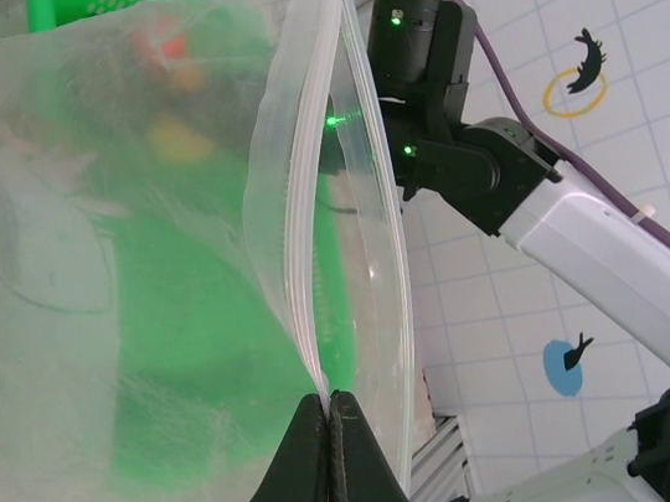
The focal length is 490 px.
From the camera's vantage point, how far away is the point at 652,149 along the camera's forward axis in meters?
0.636

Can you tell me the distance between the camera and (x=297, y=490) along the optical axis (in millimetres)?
60

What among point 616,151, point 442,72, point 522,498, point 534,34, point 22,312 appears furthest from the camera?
point 534,34

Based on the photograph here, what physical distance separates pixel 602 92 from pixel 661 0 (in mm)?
121

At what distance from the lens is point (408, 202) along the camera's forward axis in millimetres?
829

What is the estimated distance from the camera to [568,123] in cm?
68.6

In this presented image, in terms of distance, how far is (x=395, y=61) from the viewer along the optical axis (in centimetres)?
32.0

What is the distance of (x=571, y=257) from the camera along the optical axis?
312mm

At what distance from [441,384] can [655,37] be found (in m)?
0.582

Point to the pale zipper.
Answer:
[295, 260]

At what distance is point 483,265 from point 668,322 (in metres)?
0.474

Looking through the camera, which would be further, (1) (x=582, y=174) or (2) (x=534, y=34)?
(2) (x=534, y=34)

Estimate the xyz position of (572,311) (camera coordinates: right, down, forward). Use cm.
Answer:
(34.0, 8.7, 70.3)

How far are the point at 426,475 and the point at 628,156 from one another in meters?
0.518

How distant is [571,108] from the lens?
0.683m

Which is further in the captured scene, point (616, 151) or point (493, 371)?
point (493, 371)

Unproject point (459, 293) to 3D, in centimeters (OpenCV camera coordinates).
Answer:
(20.1, 6.8, 79.1)

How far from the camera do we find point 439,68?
0.315 metres
